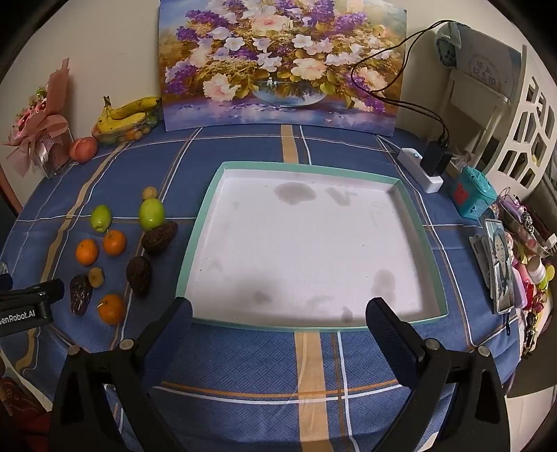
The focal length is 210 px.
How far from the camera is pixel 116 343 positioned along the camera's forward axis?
167mm

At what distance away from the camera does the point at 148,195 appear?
28.5 cm

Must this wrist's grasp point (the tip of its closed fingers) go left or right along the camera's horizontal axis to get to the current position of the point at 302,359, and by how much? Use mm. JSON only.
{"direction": "right", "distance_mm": 23}

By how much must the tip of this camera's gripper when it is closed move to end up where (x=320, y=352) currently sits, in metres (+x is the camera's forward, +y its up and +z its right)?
(0.057, -0.075, 0.041)

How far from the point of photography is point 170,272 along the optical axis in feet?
0.754

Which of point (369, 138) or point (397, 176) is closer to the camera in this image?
point (397, 176)

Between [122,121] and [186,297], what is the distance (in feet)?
1.678

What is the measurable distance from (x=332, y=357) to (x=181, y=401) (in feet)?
0.510

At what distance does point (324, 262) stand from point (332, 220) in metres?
0.068

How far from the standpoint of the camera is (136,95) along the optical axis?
404mm

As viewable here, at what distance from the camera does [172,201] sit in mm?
297

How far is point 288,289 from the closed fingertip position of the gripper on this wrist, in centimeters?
9.7

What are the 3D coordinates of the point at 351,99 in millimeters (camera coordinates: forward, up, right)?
(408, 331, 176)

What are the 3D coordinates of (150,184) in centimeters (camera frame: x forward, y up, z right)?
(31.9, 9.6, -22.4)

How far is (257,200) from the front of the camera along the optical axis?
0.298 metres

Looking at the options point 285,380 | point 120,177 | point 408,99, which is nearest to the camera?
point 285,380

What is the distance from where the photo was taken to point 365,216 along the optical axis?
29.0cm

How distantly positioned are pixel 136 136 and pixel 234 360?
1.818 ft

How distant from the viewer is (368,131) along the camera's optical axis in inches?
18.12

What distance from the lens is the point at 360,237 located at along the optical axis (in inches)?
10.51

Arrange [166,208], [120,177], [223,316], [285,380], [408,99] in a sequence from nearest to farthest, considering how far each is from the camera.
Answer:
[285,380] < [223,316] < [166,208] < [120,177] < [408,99]

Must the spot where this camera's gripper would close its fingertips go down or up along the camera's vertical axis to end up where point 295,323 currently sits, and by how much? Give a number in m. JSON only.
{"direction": "down", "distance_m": 0.049}

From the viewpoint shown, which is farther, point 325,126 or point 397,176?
point 325,126

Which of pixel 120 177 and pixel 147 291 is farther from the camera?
pixel 120 177

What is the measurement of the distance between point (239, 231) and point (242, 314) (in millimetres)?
107

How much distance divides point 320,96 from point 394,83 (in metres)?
0.203

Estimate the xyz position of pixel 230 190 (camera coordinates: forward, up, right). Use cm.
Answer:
(30.8, 7.1, -7.0)
